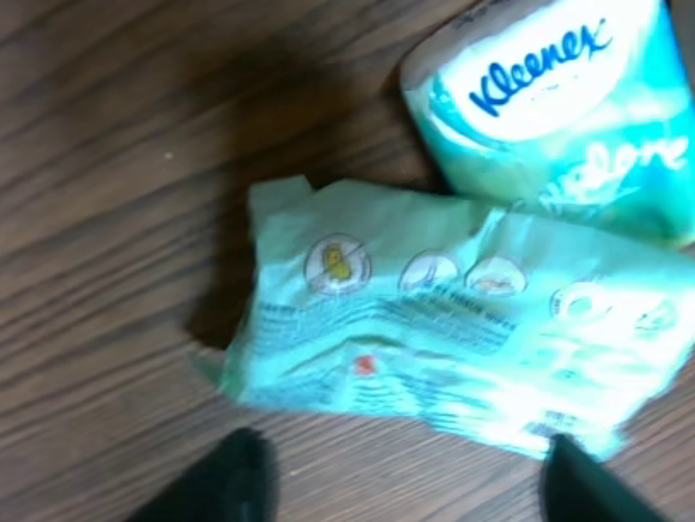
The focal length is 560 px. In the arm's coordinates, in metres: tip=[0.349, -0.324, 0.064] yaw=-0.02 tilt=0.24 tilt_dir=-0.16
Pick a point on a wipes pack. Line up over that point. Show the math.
Wipes pack: pixel (550, 100)
Going straight down, the gripper lands at: (363, 345)
Error right in the picture ≈ 0.043 m
Error up in the picture ≈ 0.050 m
Picture right, in the arm's axes = (cos(yaw), sin(yaw)) = (cos(-0.02), sin(-0.02)) = (1.000, -0.020)
Picture up, in the arm's axes = (-sin(yaw), cos(yaw)) = (0.020, 1.000)
Move = error right · picture right + error up · picture up = 0.043 · (1.000, -0.020) + 0.050 · (0.020, 1.000) = (0.044, 0.049) m
Goal = tip + move = (0.349, -0.324) + (0.044, 0.049) = (0.393, -0.275) m
Length of the move = √(0.044² + 0.049²) = 0.066 m
Lined up before the move (within 0.02 m)? 0.066 ≥ 0.02, so no
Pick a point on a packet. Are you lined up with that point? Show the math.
Packet: pixel (471, 315)
Going straight down, the gripper lands at: (363, 345)
Error right in the picture ≈ 0.023 m
Error up in the picture ≈ 0.008 m
Picture right, in the arm's axes = (cos(yaw), sin(yaw)) = (cos(-0.02), sin(-0.02)) = (1.000, -0.020)
Picture up, in the arm's axes = (-sin(yaw), cos(yaw)) = (0.020, 1.000)
Move = error right · picture right + error up · picture up = 0.023 · (1.000, -0.020) + 0.008 · (0.020, 1.000) = (0.023, 0.008) m
Goal = tip + move = (0.349, -0.324) + (0.023, 0.008) = (0.372, -0.316) m
Length of the move = √(0.023² + 0.008²) = 0.024 m
Lined up (within 0.02 m)? 0.024 ≥ 0.02, so no
